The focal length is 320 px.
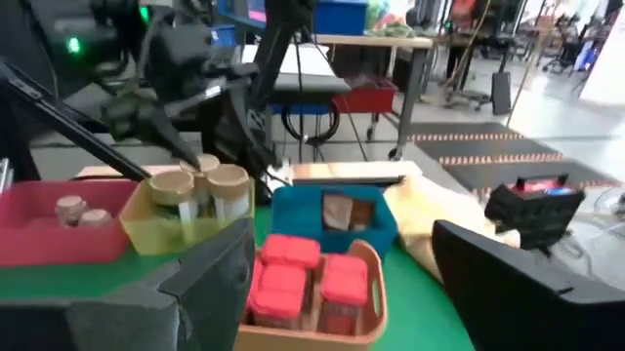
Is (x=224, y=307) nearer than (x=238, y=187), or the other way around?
(x=224, y=307)

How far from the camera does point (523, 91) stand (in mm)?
5177

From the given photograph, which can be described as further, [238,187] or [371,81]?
[371,81]

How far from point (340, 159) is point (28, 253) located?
2.387 m

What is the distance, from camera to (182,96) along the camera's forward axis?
0.360 metres

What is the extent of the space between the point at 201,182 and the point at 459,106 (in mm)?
4739

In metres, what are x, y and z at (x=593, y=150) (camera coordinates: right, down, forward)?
(2.979, -0.292, 3.365)

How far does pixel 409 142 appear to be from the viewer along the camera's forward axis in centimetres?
322.9

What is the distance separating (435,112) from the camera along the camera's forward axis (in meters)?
4.213

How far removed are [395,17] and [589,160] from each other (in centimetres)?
249.9

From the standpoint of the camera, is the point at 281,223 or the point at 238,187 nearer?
the point at 238,187

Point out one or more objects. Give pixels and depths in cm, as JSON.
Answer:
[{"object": "lime tray", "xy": [160, 234], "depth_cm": 44.9}]

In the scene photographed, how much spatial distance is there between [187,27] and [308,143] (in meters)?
1.195

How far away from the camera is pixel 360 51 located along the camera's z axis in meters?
2.922

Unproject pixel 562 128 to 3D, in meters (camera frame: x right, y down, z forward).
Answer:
(3.101, -0.625, 3.937)

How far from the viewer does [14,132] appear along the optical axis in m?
0.461

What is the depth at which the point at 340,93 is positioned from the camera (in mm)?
914

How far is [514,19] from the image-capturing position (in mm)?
3769
